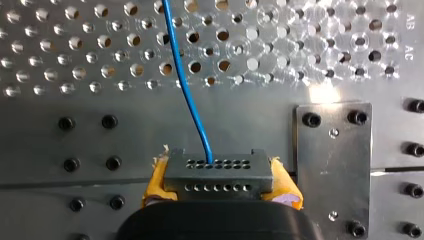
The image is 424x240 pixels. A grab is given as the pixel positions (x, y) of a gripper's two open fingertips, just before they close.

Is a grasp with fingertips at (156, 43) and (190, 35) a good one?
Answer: Yes

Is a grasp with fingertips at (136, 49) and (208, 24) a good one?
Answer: Yes

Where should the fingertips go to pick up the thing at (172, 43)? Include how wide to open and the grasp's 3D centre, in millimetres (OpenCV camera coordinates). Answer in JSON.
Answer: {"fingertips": [[153, 43], [191, 31]], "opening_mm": 26, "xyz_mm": [-26, -59, 195]}

